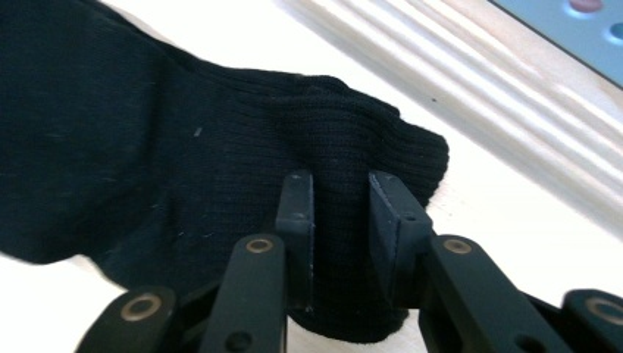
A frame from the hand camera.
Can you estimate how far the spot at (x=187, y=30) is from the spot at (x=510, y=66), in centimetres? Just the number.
12.3
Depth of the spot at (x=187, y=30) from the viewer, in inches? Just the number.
4.8
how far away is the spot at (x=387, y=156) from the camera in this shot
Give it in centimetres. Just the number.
9.9
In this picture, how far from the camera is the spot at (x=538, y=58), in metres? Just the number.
0.118
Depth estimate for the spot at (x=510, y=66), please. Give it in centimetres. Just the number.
11.9
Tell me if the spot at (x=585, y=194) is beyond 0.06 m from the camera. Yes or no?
yes
